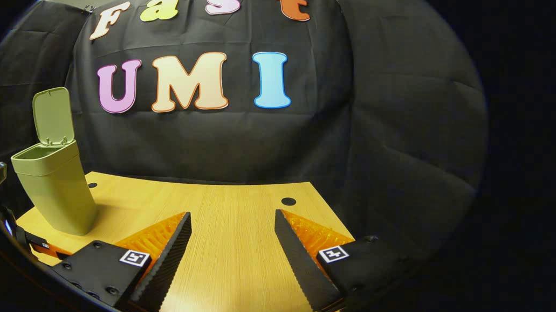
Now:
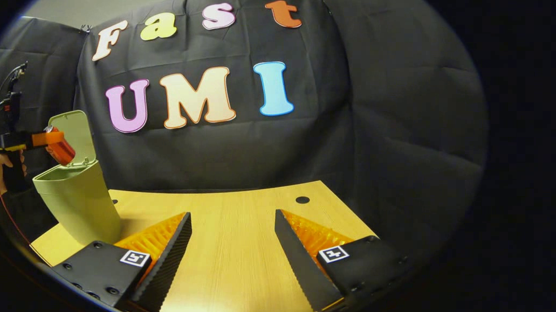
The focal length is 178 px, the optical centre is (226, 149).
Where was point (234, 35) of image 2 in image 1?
[237, 22]
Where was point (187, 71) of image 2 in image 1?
[183, 54]
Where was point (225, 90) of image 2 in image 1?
[220, 76]
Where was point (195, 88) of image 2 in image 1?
[188, 72]
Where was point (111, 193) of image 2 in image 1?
[89, 176]
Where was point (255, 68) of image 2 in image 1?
[255, 57]
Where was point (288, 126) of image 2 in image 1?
[282, 121]
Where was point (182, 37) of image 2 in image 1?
[182, 20]
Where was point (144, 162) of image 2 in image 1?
[128, 146]
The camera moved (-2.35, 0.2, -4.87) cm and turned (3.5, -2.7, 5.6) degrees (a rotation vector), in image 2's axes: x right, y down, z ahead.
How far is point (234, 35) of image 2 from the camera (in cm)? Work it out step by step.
Match in image 1: (237, 22)
Lens distortion: too large to triangulate
Depth by eye ≈ 77.0 cm
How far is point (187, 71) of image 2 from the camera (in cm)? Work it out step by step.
Match in image 1: (183, 54)
Lens distortion: too large to triangulate
Depth by eye ≈ 83.2 cm
